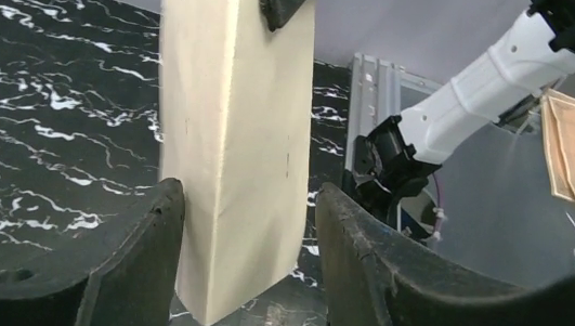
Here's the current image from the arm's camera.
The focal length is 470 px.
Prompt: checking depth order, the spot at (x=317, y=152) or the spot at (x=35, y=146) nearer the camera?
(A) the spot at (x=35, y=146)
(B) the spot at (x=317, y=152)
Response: A

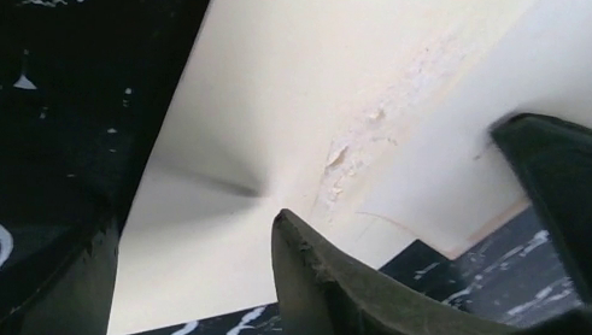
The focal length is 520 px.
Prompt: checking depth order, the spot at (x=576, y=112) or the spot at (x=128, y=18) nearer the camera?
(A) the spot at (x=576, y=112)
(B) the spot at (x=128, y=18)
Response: B

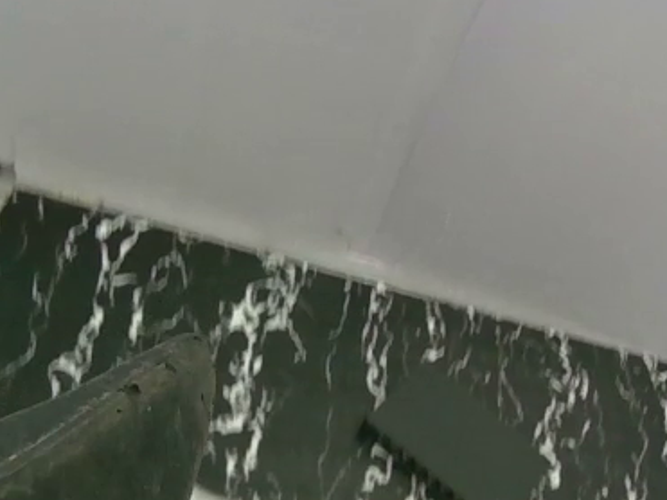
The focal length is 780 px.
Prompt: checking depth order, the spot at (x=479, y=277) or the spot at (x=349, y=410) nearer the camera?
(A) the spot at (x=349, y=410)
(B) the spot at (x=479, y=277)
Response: A

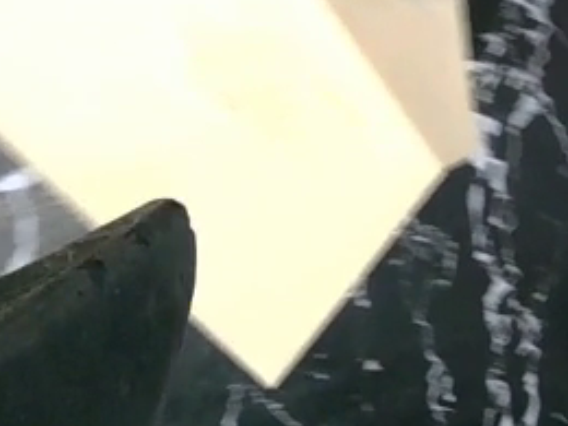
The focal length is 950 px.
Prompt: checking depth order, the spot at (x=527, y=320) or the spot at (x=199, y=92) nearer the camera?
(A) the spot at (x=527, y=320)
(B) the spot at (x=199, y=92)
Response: B

